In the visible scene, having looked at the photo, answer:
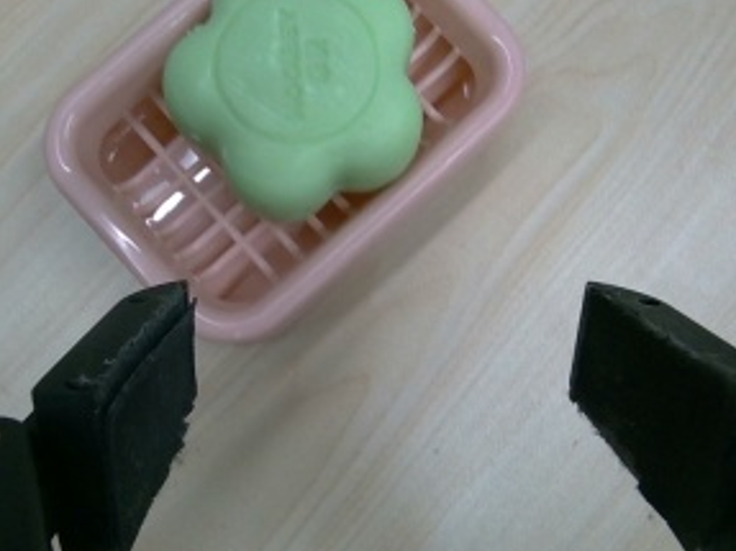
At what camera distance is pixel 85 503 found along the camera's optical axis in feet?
0.215

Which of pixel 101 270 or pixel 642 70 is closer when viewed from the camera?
pixel 101 270

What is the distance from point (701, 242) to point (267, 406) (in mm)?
153

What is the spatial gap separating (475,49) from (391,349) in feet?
0.306

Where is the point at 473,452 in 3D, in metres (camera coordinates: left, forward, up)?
(-0.033, 0.179, -0.057)

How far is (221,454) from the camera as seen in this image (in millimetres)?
172

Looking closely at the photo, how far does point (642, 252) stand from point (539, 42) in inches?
3.09

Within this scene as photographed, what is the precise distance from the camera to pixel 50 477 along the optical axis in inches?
2.55

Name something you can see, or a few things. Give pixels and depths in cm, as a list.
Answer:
- pink slatted plastic soap dish (111,139): 15.6 cm

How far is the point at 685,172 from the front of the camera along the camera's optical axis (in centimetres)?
19.3

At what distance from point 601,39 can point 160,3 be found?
14.9 centimetres

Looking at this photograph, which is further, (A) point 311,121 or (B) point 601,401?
(A) point 311,121

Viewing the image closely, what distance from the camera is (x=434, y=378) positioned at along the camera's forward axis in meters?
0.180

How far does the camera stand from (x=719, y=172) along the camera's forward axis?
19.4 centimetres

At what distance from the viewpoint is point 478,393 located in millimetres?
181

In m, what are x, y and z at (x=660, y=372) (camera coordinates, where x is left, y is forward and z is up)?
(-0.041, 0.080, -0.014)

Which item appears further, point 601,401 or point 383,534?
point 383,534

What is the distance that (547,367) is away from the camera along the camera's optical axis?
0.183 meters
